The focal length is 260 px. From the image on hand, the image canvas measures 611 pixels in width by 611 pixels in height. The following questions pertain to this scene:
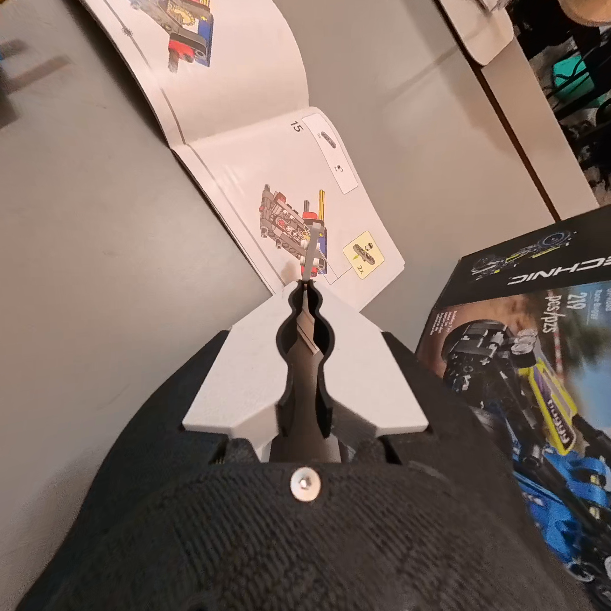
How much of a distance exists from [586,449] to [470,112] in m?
0.334

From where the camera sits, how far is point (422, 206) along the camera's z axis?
0.221 metres

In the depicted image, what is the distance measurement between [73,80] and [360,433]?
191 mm

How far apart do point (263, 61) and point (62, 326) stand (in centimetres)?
17.8

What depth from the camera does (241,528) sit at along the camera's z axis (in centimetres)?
4.4

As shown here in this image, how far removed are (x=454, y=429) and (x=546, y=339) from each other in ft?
0.335

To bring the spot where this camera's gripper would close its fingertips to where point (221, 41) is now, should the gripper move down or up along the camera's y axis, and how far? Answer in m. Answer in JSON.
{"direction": "up", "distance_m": 0.127}

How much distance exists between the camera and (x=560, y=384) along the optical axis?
0.359 feet

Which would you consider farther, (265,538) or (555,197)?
(555,197)

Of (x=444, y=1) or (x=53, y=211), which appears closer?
(x=53, y=211)

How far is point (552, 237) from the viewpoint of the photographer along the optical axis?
0.166 m

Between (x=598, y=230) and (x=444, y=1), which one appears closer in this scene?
(x=598, y=230)

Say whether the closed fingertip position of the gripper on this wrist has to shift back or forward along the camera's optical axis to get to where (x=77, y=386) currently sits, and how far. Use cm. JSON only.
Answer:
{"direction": "back", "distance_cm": 4.9}

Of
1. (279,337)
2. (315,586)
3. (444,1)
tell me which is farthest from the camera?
(444,1)

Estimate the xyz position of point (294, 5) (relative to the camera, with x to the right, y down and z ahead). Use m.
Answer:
(-0.008, -0.219, 0.187)

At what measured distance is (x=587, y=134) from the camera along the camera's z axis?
4.216ft

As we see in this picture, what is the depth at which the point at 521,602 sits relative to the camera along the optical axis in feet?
0.122

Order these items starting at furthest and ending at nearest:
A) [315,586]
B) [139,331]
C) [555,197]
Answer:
[555,197] → [139,331] → [315,586]

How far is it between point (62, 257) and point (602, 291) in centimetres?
24.2

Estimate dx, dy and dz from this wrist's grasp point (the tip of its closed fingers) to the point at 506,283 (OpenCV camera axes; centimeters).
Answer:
(13.0, 0.0, 1.3)

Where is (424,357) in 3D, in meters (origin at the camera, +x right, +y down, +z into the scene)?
(0.083, 0.037, 0.180)

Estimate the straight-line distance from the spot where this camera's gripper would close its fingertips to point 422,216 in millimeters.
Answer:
134

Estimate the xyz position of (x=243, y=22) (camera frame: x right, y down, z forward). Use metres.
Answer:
(-0.035, -0.160, 0.145)

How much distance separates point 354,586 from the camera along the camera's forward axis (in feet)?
0.126

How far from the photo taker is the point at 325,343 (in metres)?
0.101

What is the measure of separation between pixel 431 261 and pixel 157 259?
201 mm

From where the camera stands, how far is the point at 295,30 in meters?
0.184
